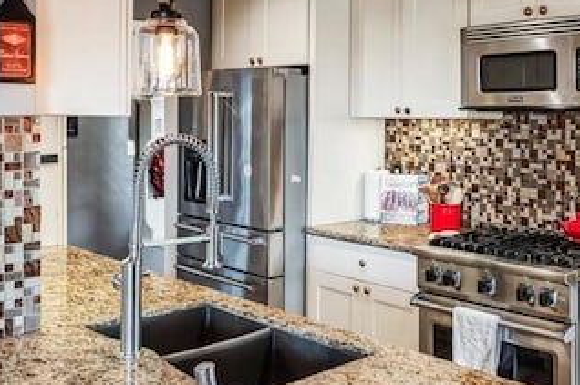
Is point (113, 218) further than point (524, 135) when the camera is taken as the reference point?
Yes

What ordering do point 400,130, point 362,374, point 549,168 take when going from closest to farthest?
point 362,374
point 549,168
point 400,130

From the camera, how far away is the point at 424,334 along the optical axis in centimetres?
319

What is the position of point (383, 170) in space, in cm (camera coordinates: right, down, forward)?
(53, -13, 406)

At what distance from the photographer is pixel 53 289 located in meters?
2.51

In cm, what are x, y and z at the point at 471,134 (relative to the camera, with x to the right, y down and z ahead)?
(95, -30, 370)

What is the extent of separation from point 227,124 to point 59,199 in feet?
3.09

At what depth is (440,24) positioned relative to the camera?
346cm

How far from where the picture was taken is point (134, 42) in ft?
6.93

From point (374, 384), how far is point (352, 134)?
8.29ft

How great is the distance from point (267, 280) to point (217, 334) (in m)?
1.47

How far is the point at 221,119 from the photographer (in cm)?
398

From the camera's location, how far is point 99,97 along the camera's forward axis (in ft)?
6.67

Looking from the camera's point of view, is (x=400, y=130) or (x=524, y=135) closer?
(x=524, y=135)

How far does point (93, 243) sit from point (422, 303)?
6.10 feet

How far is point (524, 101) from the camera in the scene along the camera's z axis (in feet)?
10.0

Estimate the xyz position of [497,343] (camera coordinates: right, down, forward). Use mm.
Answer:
(827, 600, 2879)

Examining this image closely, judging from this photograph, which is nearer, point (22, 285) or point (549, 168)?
point (22, 285)

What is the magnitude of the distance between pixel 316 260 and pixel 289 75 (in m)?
0.97

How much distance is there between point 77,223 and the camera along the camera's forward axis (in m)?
3.97

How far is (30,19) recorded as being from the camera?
6.25 feet

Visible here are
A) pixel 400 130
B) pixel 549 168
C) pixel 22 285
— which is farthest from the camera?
pixel 400 130

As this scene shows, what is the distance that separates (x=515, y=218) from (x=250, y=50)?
1.75 meters
